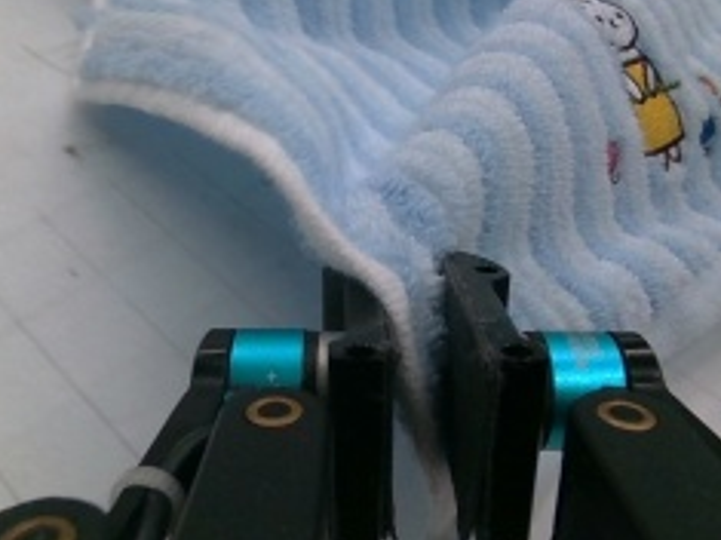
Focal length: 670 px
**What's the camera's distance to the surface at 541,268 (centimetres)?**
roughly 14.6 cm

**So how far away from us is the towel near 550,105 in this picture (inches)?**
roughly 5.9 in

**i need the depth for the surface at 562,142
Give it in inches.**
roughly 5.9 in

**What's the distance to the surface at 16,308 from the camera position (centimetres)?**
roughly 14.0 cm

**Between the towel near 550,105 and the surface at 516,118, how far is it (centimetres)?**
roughly 0.9 cm

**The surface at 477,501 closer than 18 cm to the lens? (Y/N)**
Y

